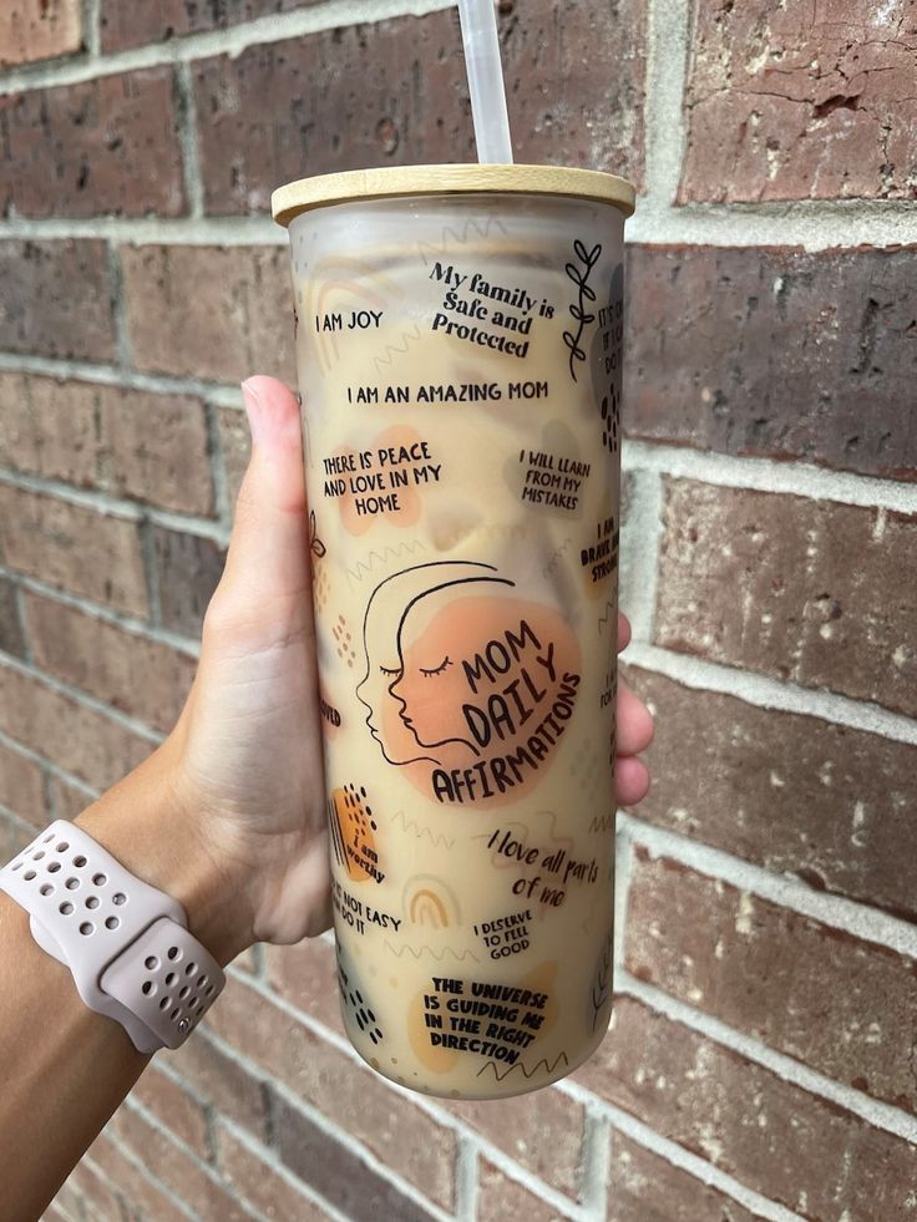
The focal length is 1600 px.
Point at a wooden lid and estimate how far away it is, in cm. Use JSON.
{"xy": [447, 184], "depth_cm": 34.1}
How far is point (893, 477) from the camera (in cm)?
39.1
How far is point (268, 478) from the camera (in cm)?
42.2
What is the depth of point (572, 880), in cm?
38.8
